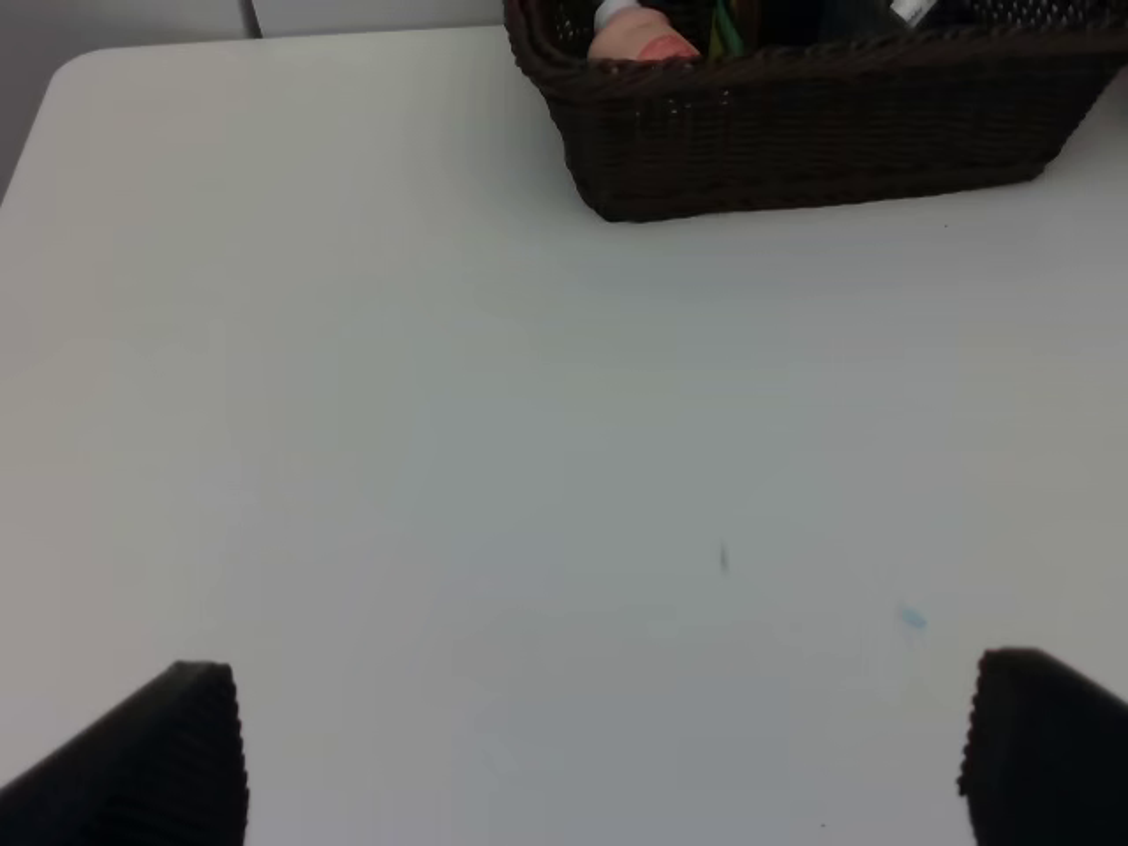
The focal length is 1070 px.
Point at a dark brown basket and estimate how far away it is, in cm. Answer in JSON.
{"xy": [809, 133], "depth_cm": 46.7}
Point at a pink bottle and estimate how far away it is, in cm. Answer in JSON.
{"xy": [640, 30], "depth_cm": 49.0}
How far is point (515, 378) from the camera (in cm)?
46.2
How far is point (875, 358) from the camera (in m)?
0.47
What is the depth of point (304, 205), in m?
0.53
